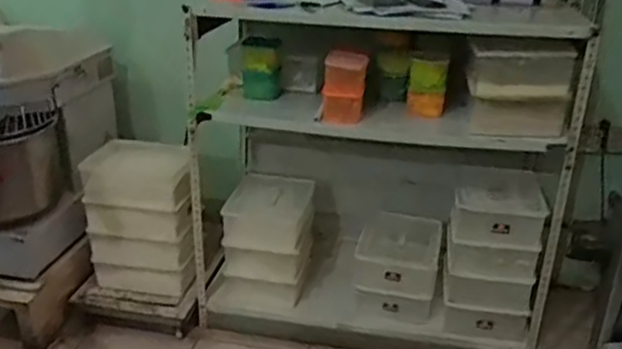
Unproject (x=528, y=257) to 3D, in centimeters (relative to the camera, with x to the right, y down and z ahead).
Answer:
(68.4, 26.1, 194.7)

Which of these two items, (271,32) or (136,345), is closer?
(271,32)

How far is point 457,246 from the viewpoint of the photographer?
1.94 m

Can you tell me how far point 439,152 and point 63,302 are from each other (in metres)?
1.38

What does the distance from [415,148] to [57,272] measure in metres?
1.29

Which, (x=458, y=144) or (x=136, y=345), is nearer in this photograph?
(x=458, y=144)

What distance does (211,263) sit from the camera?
7.010 feet

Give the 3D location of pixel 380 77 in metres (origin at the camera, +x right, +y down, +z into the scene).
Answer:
(0.213, -0.297, 1.890)

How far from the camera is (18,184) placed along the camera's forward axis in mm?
2024

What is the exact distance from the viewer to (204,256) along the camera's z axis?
212.2 centimetres

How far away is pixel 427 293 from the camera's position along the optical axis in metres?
2.07

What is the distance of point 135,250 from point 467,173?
1.19 m

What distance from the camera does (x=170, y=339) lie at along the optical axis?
2.18 metres

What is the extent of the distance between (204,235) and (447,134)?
87.6 centimetres

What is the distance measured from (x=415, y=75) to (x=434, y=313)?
805mm

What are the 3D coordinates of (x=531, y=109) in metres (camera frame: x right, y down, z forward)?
(0.639, -0.188, 1.798)

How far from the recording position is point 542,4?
2043mm

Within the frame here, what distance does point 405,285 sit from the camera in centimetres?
205.9

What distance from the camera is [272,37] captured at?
6.401ft

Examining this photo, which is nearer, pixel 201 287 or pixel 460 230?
pixel 460 230

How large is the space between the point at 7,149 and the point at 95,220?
365 mm
